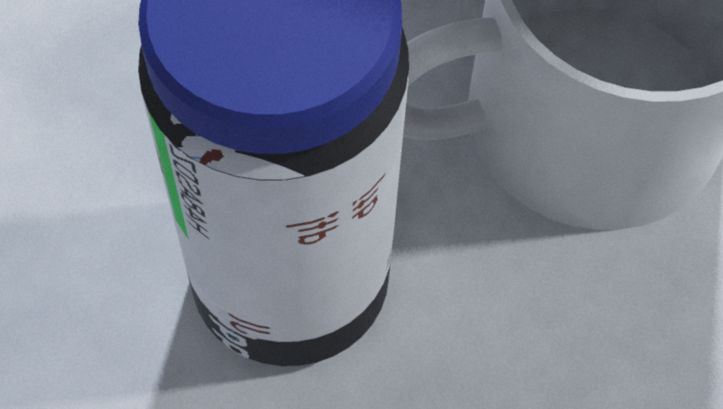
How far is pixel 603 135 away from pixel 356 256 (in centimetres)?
8.2

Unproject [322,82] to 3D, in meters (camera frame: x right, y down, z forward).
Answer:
(-0.008, -0.025, 0.266)

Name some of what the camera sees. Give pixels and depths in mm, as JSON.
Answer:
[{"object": "jar", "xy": [280, 163], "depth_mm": 278}]

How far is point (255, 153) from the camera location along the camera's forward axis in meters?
0.277

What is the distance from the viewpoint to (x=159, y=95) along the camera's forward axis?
10.94 inches

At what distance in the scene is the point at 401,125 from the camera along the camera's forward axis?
30.1 centimetres

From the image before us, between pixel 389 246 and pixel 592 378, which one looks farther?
pixel 592 378

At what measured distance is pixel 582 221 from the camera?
41.1 centimetres

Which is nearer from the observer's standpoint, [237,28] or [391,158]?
[237,28]

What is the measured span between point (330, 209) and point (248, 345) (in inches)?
3.60

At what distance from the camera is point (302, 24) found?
27.3 cm

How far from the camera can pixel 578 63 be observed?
438 millimetres

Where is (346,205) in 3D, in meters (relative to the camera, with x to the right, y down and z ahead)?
(-0.003, 0.000, 0.301)

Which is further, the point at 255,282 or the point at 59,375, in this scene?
the point at 59,375

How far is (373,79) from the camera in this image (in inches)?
10.57

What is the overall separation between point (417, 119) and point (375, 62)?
129 millimetres

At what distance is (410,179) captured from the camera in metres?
0.422

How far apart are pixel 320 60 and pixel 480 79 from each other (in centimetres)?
14.0
